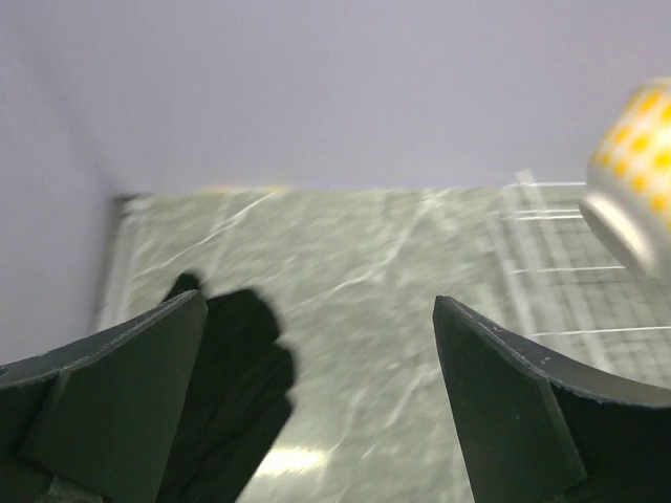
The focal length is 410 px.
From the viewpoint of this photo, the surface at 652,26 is 44.8 cm away.
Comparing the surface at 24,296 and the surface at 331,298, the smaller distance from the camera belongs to the surface at 24,296.
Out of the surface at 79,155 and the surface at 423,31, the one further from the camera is the surface at 79,155.
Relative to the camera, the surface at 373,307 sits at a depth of 52.8 cm.
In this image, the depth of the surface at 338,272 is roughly 55.1 cm.
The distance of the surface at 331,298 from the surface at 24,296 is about 32.8 cm.
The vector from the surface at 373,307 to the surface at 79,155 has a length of 42.2 cm.
